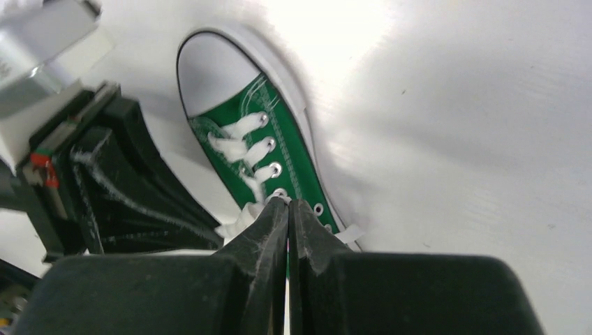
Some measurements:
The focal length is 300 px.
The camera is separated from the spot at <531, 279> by 231 mm.
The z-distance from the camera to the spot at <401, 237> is 251 mm.
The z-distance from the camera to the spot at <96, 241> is 184 mm.
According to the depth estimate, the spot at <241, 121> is 216 mm from the camera.
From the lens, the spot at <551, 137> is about 197 mm away.
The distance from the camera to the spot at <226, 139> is 224 mm.
